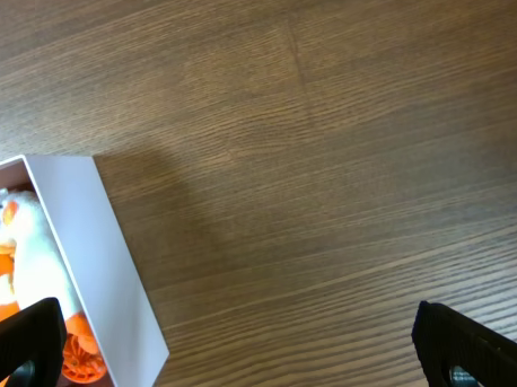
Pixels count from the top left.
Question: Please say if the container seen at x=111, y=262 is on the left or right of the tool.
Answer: left

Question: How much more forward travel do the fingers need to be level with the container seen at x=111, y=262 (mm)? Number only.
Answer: 164

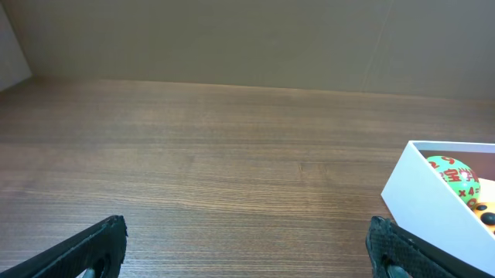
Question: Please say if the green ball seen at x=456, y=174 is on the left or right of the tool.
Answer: right

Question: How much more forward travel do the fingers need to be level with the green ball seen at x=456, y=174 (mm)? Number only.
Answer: 144

